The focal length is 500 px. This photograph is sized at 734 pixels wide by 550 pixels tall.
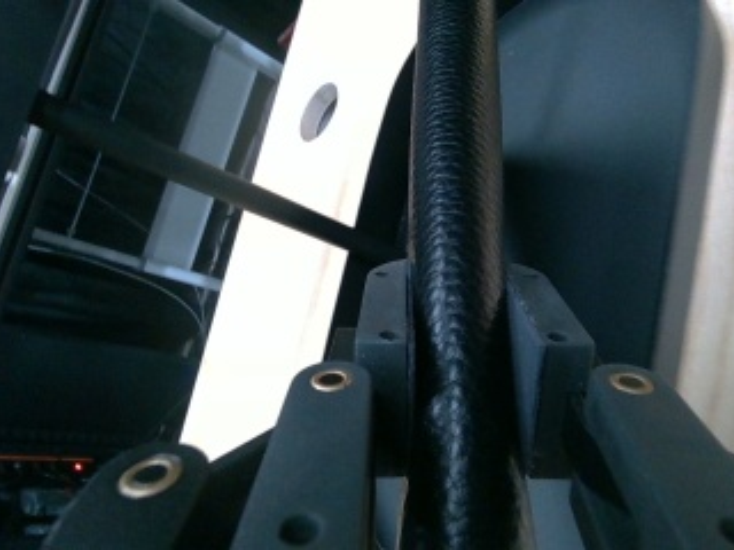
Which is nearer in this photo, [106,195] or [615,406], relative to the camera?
[615,406]

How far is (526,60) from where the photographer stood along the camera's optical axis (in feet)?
0.79

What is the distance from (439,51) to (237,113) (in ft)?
5.18

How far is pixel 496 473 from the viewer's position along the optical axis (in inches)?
3.13

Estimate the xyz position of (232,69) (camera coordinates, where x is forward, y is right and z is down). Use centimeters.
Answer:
(155.5, -40.8, -62.9)

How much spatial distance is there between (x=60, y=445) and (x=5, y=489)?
171mm

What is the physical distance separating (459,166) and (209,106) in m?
1.60

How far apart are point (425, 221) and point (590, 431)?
0.06 meters

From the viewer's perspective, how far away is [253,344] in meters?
0.37

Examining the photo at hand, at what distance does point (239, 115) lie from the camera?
1597mm

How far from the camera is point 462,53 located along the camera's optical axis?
13.5cm

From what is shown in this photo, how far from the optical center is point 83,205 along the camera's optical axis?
58.86 inches

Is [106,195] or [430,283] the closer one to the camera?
[430,283]

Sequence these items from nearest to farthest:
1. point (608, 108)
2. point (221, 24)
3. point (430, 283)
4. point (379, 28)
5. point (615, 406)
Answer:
point (615, 406)
point (430, 283)
point (608, 108)
point (379, 28)
point (221, 24)

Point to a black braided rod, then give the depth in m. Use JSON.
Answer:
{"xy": [453, 207], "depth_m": 0.104}

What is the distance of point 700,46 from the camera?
0.17 metres

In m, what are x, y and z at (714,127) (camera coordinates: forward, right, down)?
(0.167, 0.123, -0.053)

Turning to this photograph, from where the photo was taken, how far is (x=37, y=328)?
4.658 ft
